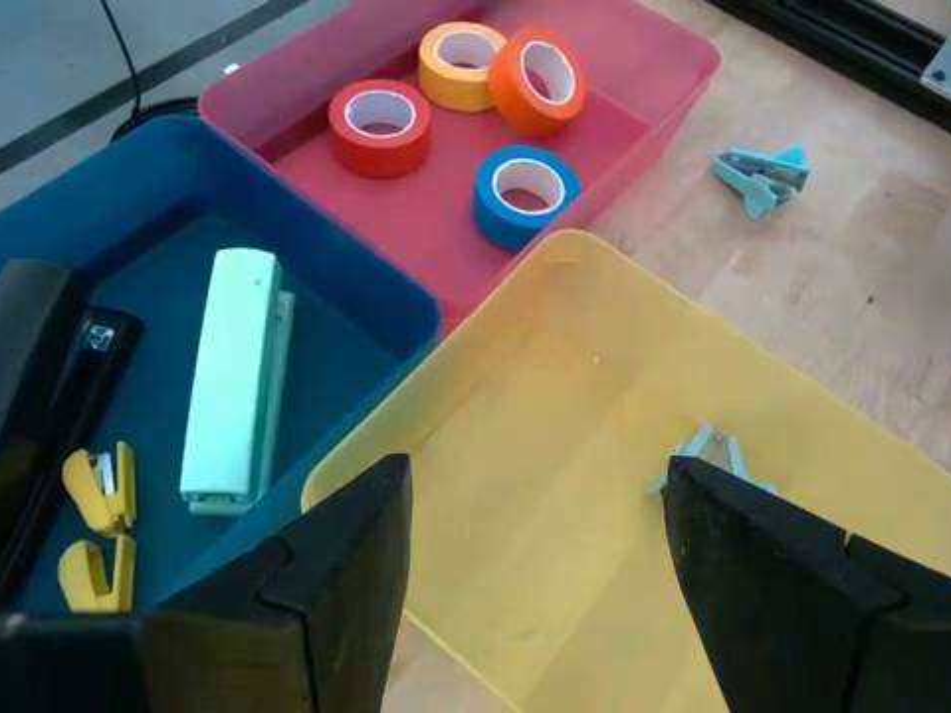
Q: How far away from the fingertips is the small yellow stapler at pixel (98,474)? Roughly is fine. Tell me briefly.
A: 24 cm.
Q: How far away from the fingertips is the dark stapler at pixel (14,416)? Roughly is fine. Tell me briefly.
A: 24 cm.
